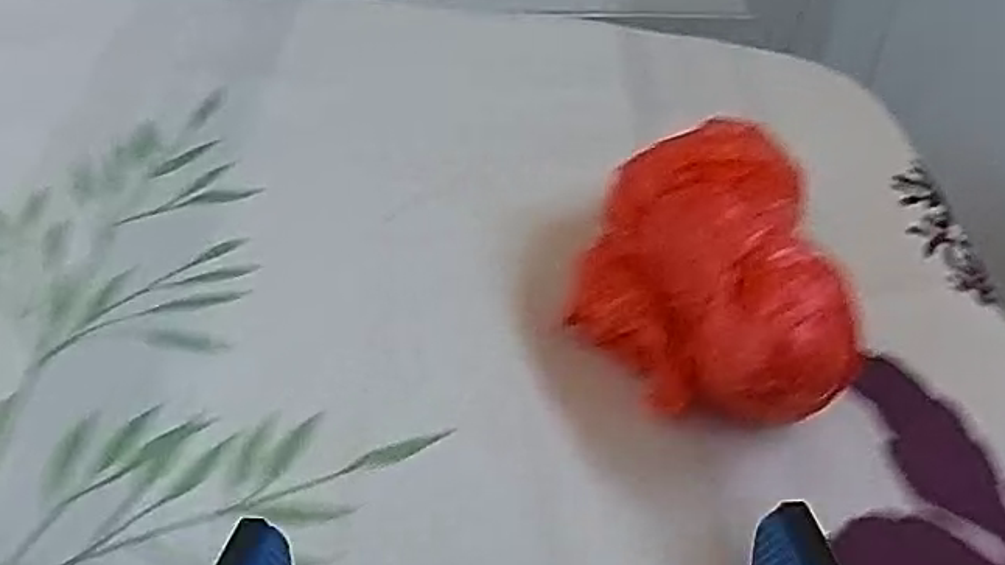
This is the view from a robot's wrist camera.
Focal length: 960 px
1. With the gripper camera view in mind, would the red crumpled bag at (708,288) be narrower than 10 centimetres?
yes
2. Would moving the red crumpled bag at (708,288) left or right bring it to the horizontal centre of the image?
left
